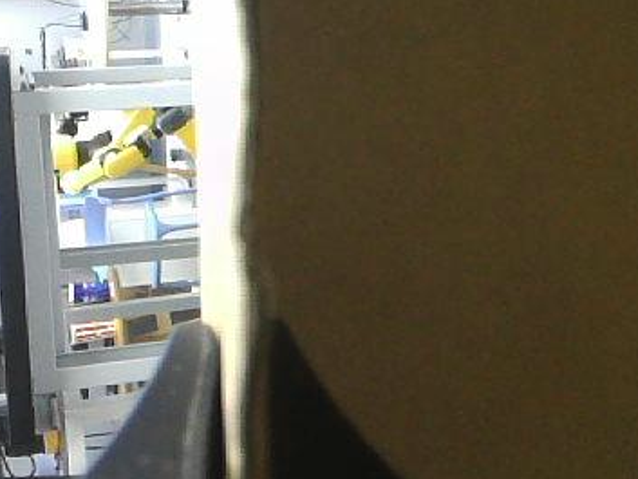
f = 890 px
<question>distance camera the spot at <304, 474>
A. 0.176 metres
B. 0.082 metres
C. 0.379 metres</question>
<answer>B. 0.082 metres</answer>
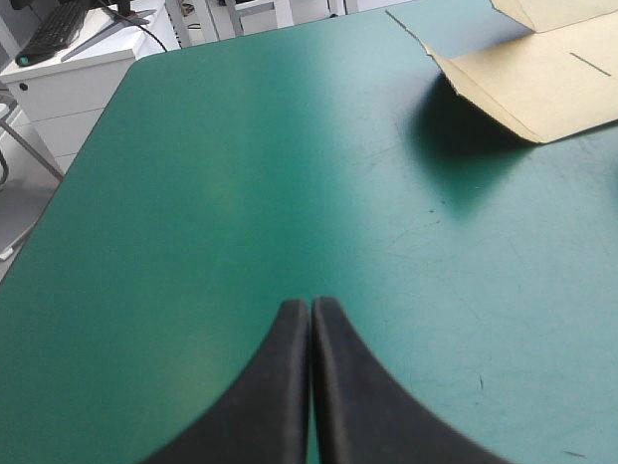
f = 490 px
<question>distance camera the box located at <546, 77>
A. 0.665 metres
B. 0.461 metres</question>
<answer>B. 0.461 metres</answer>
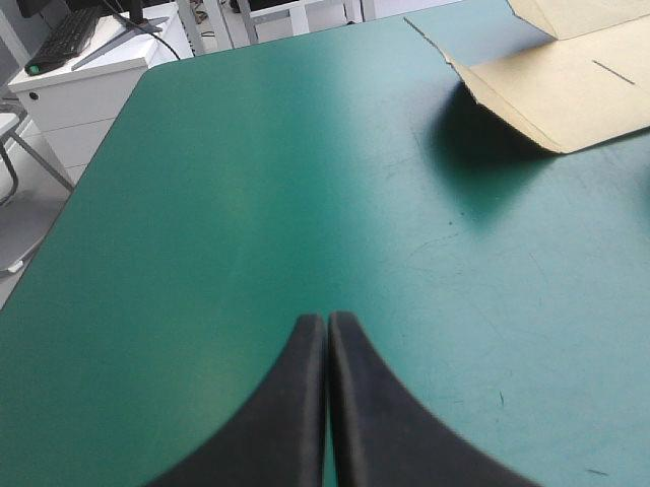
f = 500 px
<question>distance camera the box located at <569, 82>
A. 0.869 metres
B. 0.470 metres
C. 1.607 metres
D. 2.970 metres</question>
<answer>B. 0.470 metres</answer>
